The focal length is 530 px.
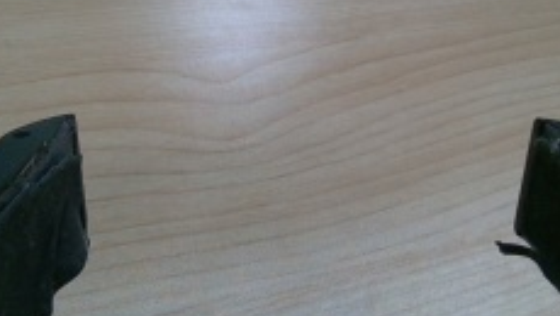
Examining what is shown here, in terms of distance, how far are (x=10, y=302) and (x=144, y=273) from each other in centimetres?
5.6

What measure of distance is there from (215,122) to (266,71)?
1.16 inches

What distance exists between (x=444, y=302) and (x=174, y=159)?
0.262 feet

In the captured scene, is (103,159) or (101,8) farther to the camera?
(101,8)

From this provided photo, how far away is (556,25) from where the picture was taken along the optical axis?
0.218m

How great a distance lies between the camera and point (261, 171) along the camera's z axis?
0.494 ft

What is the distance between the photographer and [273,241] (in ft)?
0.448

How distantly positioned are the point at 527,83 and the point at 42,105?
0.163 meters

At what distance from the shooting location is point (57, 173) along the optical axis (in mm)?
82

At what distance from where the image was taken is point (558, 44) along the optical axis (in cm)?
20.9

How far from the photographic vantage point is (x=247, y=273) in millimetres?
130

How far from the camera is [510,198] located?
15.6 cm

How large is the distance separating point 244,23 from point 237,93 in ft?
0.125

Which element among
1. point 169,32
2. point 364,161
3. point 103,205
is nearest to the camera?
point 103,205

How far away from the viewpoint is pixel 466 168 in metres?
0.161

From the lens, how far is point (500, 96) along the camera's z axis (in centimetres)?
18.5

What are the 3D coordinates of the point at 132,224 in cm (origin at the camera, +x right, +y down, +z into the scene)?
(-3.8, 1.7, 13.4)

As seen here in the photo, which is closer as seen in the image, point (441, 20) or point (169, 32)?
point (169, 32)

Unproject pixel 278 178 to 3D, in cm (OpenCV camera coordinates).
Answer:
(-0.1, 0.6, 15.0)

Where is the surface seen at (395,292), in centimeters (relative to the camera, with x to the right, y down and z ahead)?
(2.8, 3.3, 13.2)

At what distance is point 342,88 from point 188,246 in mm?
77

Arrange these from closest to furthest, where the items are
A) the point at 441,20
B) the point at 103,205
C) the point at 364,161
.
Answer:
1. the point at 103,205
2. the point at 364,161
3. the point at 441,20
